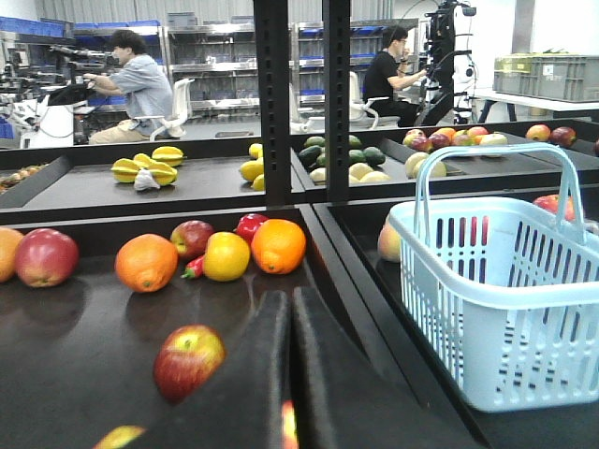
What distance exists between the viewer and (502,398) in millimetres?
460

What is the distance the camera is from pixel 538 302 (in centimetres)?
40.2

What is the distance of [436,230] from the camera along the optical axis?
26.30 inches

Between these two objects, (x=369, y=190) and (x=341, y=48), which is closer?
(x=341, y=48)

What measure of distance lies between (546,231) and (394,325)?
241 mm

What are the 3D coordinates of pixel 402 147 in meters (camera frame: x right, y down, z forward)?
(0.376, -0.196, 1.520)

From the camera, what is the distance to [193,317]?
2.188ft

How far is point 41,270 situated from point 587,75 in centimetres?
241.8

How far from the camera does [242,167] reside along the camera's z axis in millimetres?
1328

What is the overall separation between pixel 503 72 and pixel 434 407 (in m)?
2.79

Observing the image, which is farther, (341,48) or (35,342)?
(341,48)

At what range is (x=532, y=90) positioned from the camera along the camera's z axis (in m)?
2.52

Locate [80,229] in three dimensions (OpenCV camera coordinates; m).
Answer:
(-0.391, 0.042, 0.876)

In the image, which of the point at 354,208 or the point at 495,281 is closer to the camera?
the point at 495,281

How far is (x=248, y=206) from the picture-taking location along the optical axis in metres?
1.01

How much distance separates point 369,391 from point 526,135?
181.3 cm

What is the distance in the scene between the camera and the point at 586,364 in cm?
45.3
